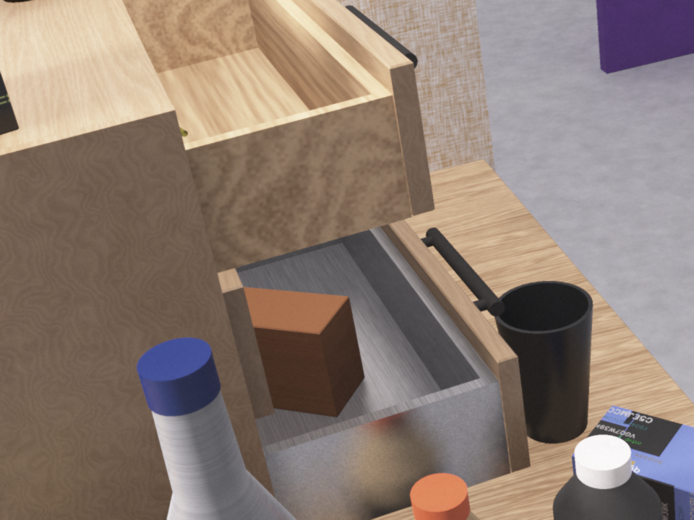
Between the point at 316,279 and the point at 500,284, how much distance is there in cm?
21.8

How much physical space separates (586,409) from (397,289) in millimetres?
173

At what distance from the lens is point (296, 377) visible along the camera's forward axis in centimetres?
72.7

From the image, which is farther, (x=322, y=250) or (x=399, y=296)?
(x=322, y=250)

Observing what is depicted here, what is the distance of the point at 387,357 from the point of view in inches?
30.80

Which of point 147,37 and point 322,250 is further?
point 322,250

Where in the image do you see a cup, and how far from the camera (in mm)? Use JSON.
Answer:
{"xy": [551, 355], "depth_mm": 780}

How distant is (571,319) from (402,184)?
31.2 cm

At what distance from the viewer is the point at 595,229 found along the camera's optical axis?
2739mm

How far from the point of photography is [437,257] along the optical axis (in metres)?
1.103

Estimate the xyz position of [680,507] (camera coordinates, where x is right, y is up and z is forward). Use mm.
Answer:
(198, -147, 669)

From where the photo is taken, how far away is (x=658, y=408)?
0.843m

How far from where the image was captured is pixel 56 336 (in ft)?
1.728

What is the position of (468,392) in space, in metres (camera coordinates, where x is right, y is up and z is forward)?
(0.068, -0.074, 0.625)

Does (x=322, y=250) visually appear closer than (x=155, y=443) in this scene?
No

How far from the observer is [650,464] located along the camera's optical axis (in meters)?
0.684

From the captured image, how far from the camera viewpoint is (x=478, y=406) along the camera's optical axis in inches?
24.86

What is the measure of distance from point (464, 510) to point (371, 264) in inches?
11.65
